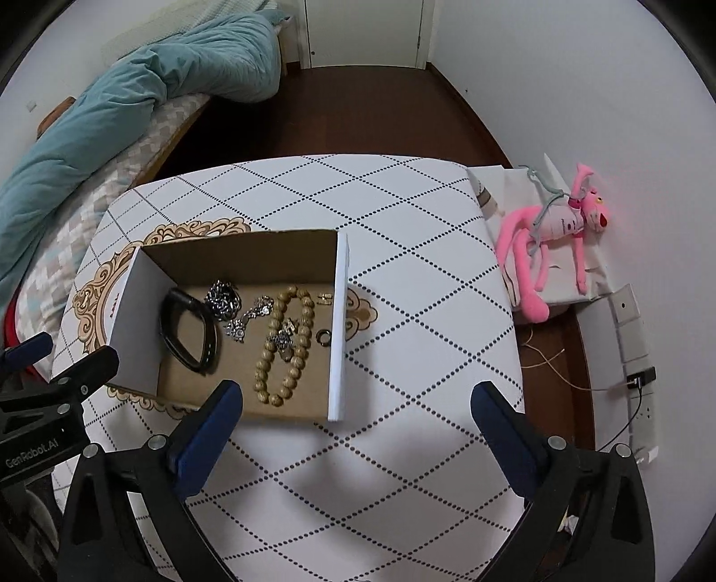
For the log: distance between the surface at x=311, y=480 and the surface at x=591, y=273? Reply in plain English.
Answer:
In the real scene, the surface at x=311, y=480 and the surface at x=591, y=273 are separated by 29 inches, point to point.
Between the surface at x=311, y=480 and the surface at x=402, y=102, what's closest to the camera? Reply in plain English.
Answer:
Measured from the camera, the closer of the surface at x=311, y=480 and the surface at x=402, y=102 is the surface at x=311, y=480.
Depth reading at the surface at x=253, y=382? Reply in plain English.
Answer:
From the lens, the surface at x=253, y=382 is about 8 inches away.
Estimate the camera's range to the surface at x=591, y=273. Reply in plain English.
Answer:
Judging by eye, the surface at x=591, y=273 is 20 inches from the camera.
